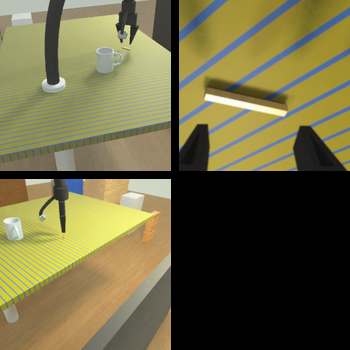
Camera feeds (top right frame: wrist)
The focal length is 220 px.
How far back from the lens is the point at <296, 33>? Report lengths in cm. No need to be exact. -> 11
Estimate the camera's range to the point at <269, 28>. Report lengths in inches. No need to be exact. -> 4
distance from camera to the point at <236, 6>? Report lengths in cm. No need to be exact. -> 10
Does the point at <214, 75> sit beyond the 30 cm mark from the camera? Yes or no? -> no
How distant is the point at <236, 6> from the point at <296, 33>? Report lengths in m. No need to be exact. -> 0.03
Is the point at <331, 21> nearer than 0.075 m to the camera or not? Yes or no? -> no
